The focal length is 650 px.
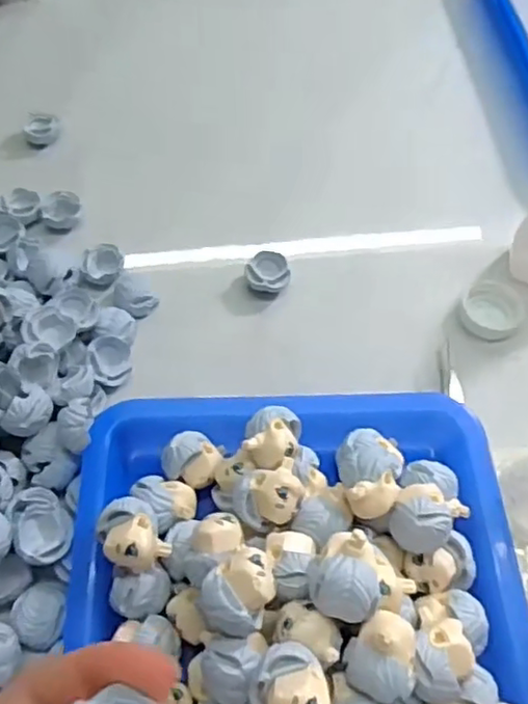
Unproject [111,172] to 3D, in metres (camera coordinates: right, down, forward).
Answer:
(-0.097, -0.115, 0.409)

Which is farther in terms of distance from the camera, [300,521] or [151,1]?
[151,1]

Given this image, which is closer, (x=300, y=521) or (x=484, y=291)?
(x=300, y=521)

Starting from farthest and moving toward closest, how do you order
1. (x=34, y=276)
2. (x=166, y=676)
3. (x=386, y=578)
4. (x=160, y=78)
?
1. (x=160, y=78)
2. (x=34, y=276)
3. (x=386, y=578)
4. (x=166, y=676)

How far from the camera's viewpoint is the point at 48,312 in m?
0.30

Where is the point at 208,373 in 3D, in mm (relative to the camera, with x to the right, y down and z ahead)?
(-28, 10, 330)

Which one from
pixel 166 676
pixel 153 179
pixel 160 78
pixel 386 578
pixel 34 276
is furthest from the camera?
pixel 160 78

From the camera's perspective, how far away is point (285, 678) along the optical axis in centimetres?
21.4

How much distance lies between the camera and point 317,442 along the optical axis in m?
0.30

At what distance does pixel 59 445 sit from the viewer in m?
0.29

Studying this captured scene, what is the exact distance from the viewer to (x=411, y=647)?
232 mm

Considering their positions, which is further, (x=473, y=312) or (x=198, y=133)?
(x=198, y=133)

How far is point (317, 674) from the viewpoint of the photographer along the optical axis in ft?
0.71

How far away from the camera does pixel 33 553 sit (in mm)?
263

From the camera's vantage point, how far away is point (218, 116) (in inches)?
17.87

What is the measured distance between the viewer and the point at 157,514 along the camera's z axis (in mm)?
268

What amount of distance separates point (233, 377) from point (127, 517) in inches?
3.88

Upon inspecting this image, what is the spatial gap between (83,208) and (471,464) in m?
0.25

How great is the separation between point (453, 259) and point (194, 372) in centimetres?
15.9

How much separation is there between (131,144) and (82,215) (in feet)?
0.26

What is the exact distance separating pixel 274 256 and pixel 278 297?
2.2 cm

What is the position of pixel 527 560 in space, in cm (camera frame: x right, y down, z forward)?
(11.0, 8.7, 28.6)

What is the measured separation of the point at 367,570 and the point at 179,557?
7.6 cm
